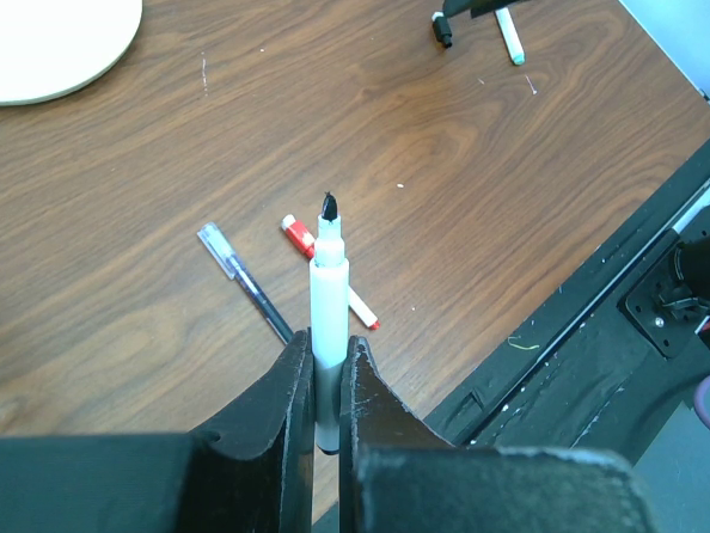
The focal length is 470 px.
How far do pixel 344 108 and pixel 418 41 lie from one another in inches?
4.92

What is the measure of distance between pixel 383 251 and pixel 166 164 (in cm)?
18.5

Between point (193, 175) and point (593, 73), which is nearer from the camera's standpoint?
point (193, 175)

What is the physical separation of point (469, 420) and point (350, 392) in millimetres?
299

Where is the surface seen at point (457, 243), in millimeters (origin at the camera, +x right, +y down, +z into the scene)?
(91, -21, 413)

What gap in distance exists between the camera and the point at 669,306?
44.4cm

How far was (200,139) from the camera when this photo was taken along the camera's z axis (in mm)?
376

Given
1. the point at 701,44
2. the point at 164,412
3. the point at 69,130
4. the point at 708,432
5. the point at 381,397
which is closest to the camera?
the point at 381,397

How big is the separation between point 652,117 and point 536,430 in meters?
0.405

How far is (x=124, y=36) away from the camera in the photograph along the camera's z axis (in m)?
0.371

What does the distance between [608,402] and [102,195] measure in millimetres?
445

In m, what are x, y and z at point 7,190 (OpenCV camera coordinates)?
(-0.244, -0.053, 0.325)

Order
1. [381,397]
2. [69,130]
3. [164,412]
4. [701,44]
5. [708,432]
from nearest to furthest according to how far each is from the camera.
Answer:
[381,397] → [164,412] → [69,130] → [708,432] → [701,44]

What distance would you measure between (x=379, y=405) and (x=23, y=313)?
1.011 ft

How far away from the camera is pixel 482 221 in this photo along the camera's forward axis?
42.8 cm

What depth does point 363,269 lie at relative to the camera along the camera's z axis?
0.381 m

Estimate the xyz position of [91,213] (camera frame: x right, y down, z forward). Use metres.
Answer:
(-0.191, -0.039, 0.336)

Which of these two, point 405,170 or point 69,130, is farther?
point 405,170

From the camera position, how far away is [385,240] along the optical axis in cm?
39.4

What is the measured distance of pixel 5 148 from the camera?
0.332 m

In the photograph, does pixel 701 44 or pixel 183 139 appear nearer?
pixel 183 139

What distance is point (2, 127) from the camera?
0.337m

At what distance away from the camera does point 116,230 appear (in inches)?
13.27
